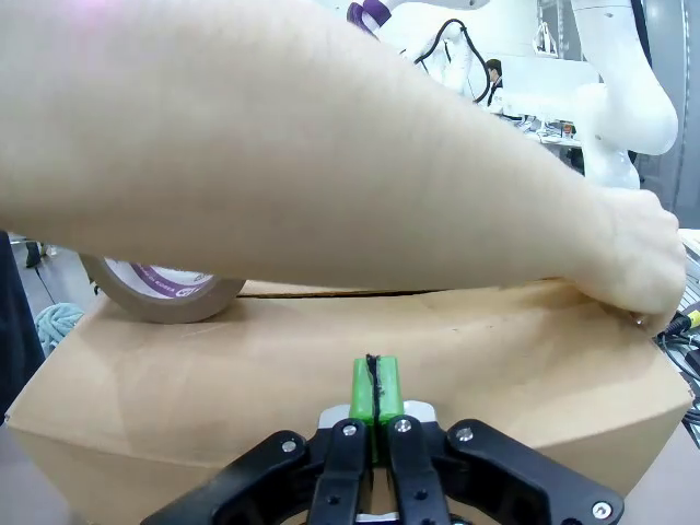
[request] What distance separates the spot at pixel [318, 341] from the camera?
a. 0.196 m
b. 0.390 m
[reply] a
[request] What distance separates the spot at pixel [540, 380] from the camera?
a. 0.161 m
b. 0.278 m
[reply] a
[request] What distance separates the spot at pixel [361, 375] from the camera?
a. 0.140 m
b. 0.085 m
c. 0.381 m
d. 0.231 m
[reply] a
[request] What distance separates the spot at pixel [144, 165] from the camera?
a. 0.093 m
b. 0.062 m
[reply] a
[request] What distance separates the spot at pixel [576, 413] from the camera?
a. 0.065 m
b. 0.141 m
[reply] b
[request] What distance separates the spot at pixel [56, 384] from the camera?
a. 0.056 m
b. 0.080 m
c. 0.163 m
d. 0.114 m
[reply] c
